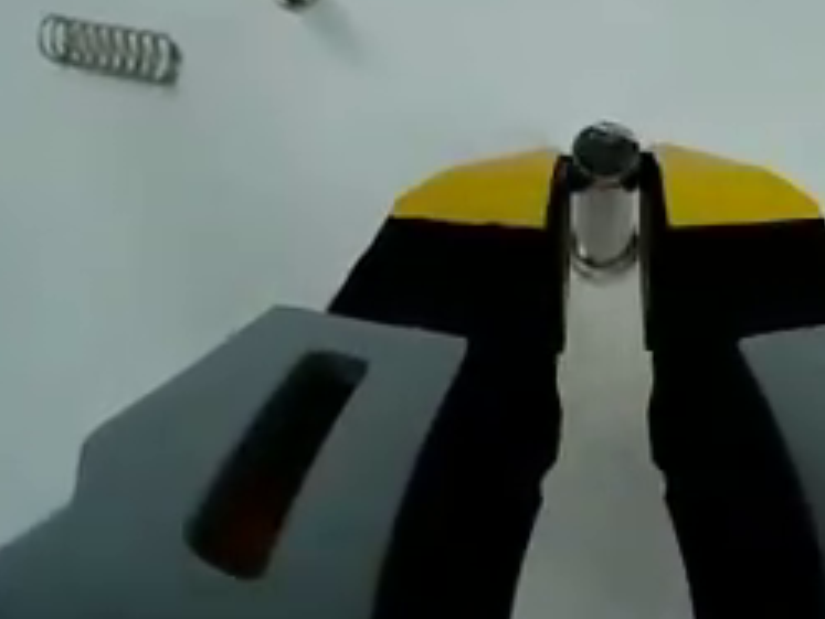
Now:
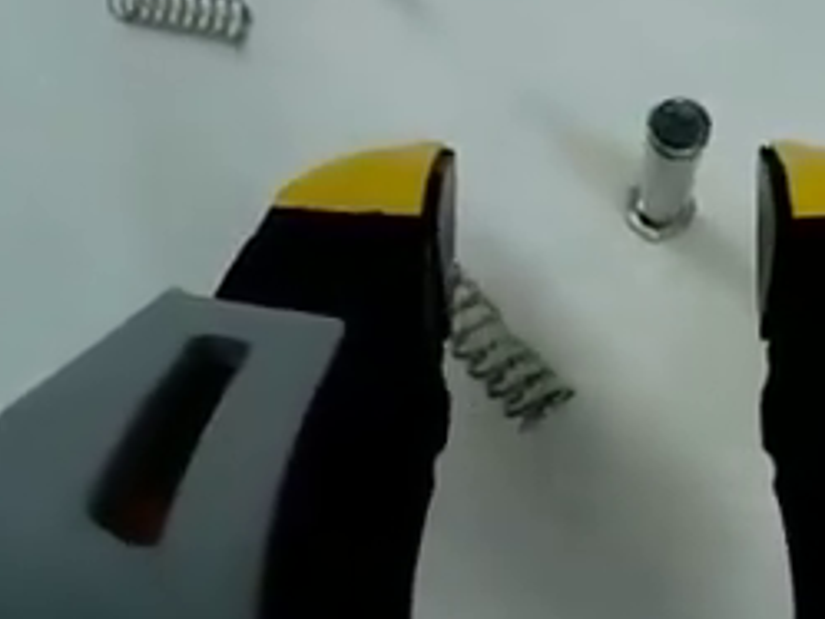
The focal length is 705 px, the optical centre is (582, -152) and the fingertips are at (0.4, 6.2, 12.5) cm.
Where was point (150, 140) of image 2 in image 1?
[90, 184]
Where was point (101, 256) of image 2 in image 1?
[53, 301]
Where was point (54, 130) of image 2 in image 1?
[0, 175]
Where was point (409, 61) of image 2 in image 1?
[340, 92]
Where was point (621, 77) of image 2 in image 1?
[556, 99]
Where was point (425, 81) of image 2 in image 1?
[358, 112]
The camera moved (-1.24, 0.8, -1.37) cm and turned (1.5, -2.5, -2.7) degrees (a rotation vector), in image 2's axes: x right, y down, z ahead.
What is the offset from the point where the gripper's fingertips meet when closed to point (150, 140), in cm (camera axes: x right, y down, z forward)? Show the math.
In image 1: (90, 184)
Lens distortion: too large to triangulate
Depth by eye: about 16.4 cm
Right of the camera: about -12.6 cm
Down from the camera: about 8.5 cm
Offset = (right, down, depth) - fingertips = (-12.6, 8.5, 16.4) - (0.4, 6.2, 12.5) = (-13.0, 2.3, 3.9) cm
Between the fingers? no
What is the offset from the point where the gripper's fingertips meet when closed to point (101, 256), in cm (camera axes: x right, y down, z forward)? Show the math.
In image 1: (53, 301)
Lens distortion: too large to triangulate
Depth by eye: about 13.6 cm
Right of the camera: about -13.3 cm
Down from the camera: about 11.3 cm
Offset = (right, down, depth) - fingertips = (-13.3, 11.3, 13.6) - (0.4, 6.2, 12.5) = (-13.7, 5.1, 1.1) cm
Between the fingers? no
